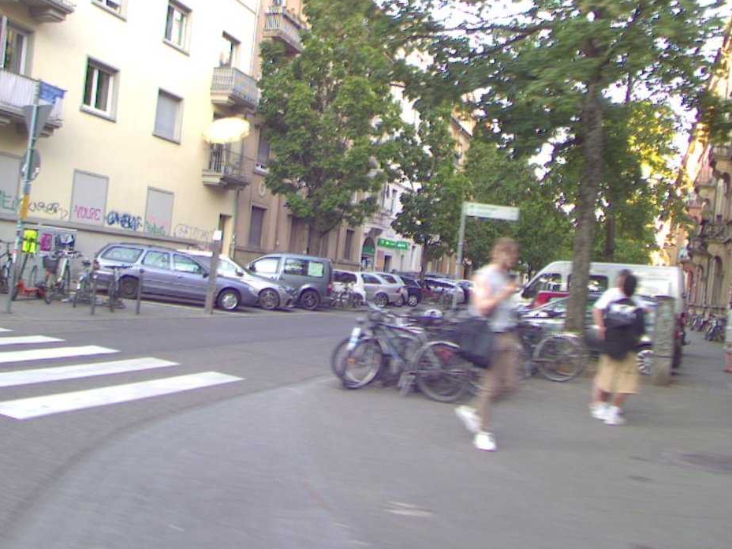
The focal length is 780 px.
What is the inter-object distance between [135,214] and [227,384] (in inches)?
736

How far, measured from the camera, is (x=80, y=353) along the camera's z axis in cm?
988

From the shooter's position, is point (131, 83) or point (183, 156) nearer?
point (131, 83)

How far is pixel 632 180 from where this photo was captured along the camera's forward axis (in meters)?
17.8

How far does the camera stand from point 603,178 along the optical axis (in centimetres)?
1614

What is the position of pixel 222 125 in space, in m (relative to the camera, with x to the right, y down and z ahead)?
(-5.63, -5.61, 29.86)

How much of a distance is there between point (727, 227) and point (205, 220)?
24.5 meters

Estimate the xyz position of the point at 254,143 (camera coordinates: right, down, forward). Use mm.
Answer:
(-5055, -5672, 34503)

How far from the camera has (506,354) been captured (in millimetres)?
7123

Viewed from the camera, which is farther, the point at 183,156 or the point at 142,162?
the point at 183,156

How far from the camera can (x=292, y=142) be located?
28034 mm

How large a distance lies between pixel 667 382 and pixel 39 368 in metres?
10.3

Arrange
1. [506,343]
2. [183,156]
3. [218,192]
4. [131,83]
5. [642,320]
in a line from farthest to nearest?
[218,192] → [183,156] → [131,83] → [642,320] → [506,343]

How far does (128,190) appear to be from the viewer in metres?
26.0

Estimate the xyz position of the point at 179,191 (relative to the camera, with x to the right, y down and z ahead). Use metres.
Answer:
(-7.13, -3.05, 29.02)

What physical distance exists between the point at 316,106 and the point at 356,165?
5.16m

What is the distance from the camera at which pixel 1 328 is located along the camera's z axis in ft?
37.1

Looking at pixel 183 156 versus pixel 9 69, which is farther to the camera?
pixel 183 156

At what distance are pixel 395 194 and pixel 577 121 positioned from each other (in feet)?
130

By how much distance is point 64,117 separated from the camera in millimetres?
22658

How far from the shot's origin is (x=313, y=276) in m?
26.3

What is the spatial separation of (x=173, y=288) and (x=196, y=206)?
10.3 meters

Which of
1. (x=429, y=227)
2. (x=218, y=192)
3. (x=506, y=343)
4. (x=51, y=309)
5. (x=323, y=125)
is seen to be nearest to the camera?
(x=506, y=343)
